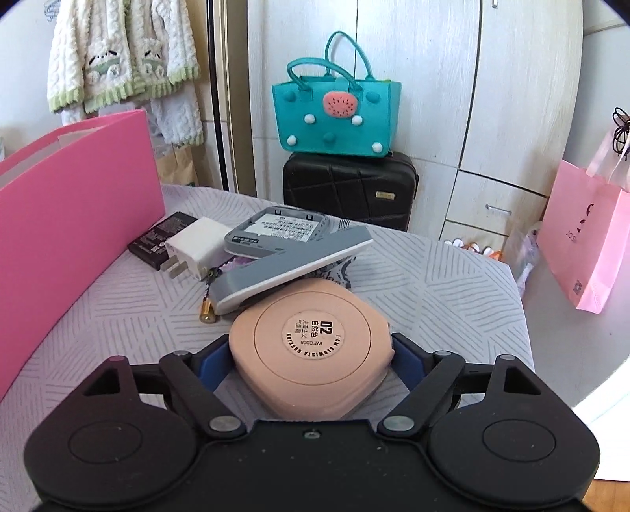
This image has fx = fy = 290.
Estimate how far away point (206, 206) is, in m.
0.269
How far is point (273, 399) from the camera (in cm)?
10.5
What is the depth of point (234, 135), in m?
1.132
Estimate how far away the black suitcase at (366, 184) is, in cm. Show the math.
True size ≈ 35.9 cm
Edge pixels: (283, 166), (416, 195)
Size in pixels = √((416 - 283)² + (195 - 166)²) = 136 px
Distance from the camera = focal length · true size / size in pixels = 290 · 35.9 / 136 = 76.6 cm
